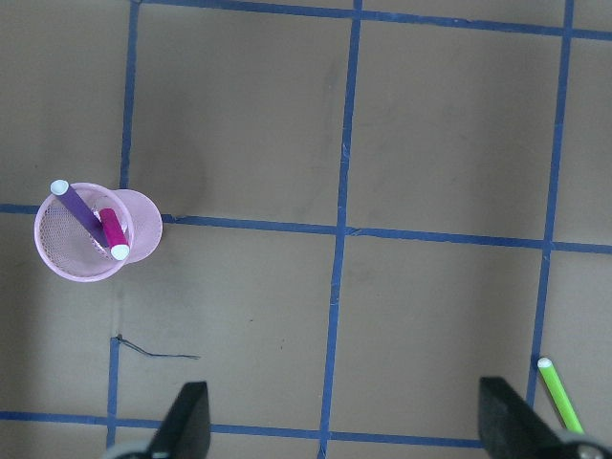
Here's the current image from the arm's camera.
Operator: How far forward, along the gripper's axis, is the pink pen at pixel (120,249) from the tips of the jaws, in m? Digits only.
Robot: 0.225
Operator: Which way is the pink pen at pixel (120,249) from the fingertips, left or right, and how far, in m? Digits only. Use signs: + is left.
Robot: 0.174
